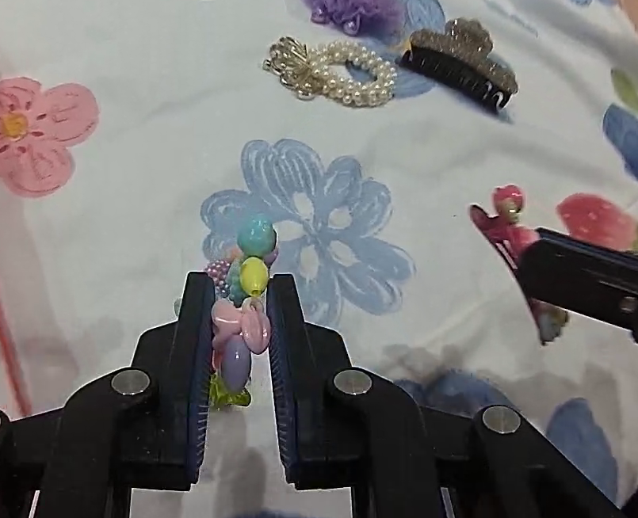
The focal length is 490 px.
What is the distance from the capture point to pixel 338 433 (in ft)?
0.256

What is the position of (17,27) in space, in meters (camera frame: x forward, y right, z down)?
(0.228, -0.179, -0.134)

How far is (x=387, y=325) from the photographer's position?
0.240 metres

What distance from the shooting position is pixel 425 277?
26.1 cm

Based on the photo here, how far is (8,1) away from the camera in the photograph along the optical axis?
0.230 metres

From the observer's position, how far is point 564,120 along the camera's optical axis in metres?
0.399

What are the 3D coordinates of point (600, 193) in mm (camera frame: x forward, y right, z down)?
(365, 242, -43)

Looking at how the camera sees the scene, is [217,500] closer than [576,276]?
No

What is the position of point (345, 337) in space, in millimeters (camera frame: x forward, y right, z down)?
(230, 13, 37)

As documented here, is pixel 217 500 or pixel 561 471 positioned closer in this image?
pixel 561 471

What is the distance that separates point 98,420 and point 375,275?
19.3 centimetres

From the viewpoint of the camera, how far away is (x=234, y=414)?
19.1 cm

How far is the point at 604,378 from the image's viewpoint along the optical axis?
271mm

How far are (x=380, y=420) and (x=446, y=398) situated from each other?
6.44 inches

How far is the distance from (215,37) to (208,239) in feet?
0.469

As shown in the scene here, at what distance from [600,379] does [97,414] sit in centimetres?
29.7

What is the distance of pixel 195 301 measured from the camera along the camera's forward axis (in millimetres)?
107

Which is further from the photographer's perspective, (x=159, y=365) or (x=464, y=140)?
(x=464, y=140)

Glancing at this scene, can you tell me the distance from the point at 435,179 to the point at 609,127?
1.037 feet

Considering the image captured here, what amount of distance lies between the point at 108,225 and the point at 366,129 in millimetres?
164

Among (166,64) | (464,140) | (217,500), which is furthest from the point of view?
(464,140)

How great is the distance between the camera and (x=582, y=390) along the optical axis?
25.9 centimetres

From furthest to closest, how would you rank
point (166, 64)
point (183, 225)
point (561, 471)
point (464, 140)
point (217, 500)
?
1. point (464, 140)
2. point (166, 64)
3. point (183, 225)
4. point (217, 500)
5. point (561, 471)
